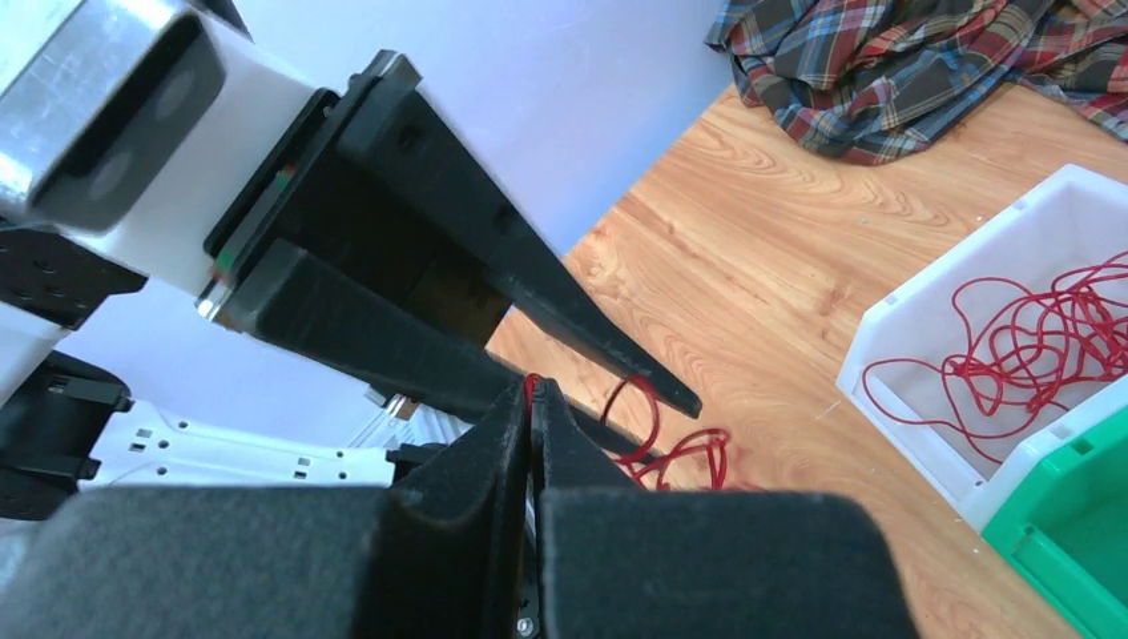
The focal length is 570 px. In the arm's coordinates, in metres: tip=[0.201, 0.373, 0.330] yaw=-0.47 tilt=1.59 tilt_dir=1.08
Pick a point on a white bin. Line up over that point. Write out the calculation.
White bin: pixel (1059, 232)
Where the gripper would land: (535, 391)
Error right in the image ≈ 0.196 m
Error up in the image ≈ 0.187 m
Image right, in the arm's axes = (cos(yaw), sin(yaw)) = (cos(-0.47), sin(-0.47)) = (0.892, -0.453)
Image up, in the arm's axes = (-sin(yaw), cos(yaw)) = (0.453, 0.892)
Move = error right × image right + error up × image up = 0.196 × (0.892, -0.453) + 0.187 × (0.453, 0.892) = (0.260, 0.078) m
Target = tip + move = (0.201, 0.373) + (0.260, 0.078) = (0.461, 0.451) m
Distance to move = √(0.260² + 0.078²) = 0.271 m
Lined up already (within 0.02 m)? 0.271 ≥ 0.02, so no
